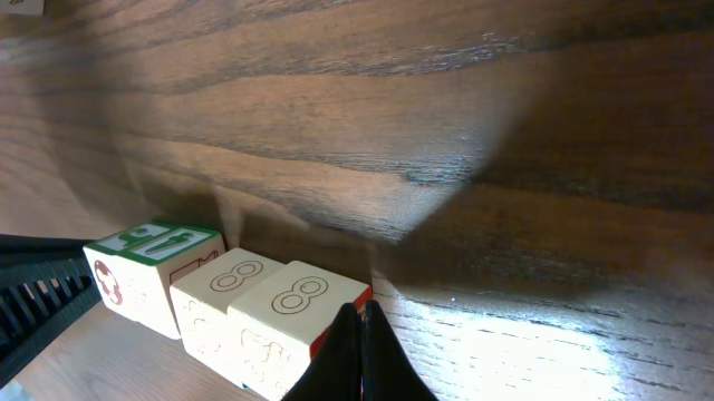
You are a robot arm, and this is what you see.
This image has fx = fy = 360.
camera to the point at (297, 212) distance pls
Estimated at 0.117 meters.
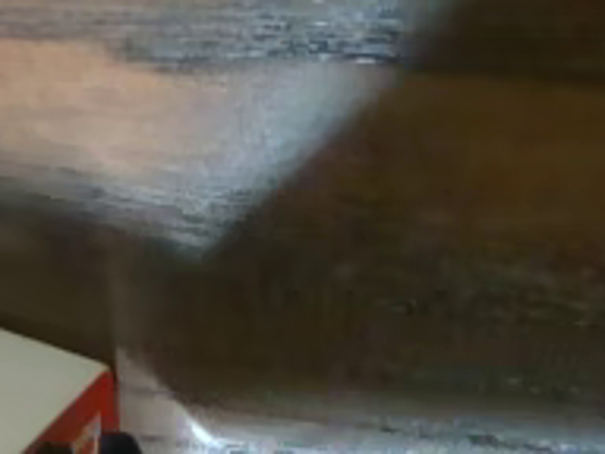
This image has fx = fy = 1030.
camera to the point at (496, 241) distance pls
Estimated at 0.086 meters.
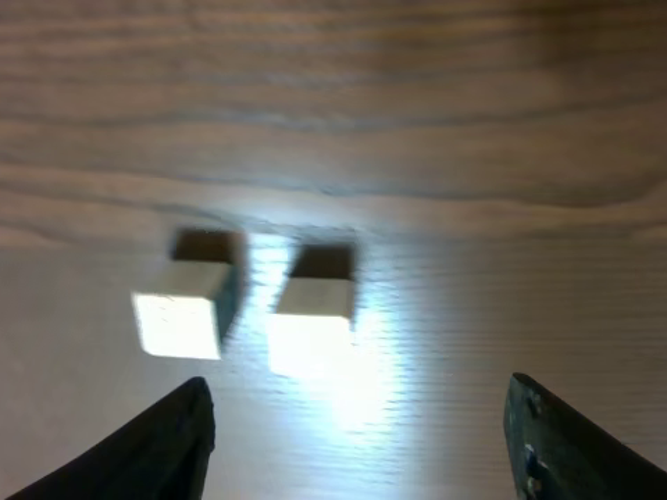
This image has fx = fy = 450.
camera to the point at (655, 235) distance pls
Estimated at 0.176 meters.
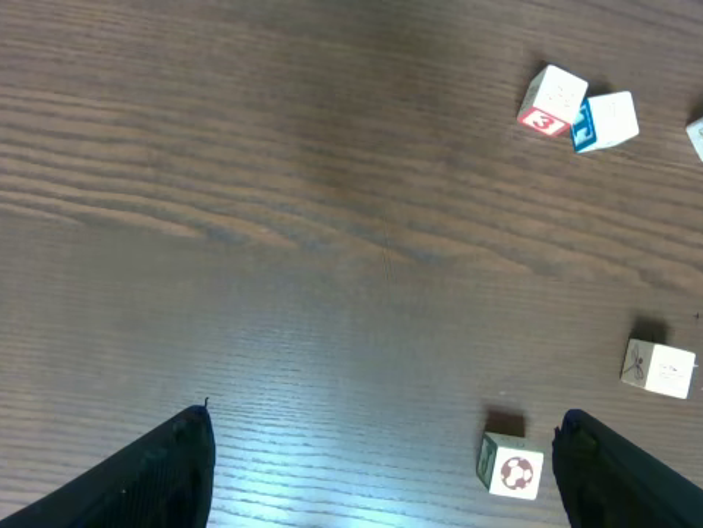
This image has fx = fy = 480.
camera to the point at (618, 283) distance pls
Estimated at 0.322 meters.
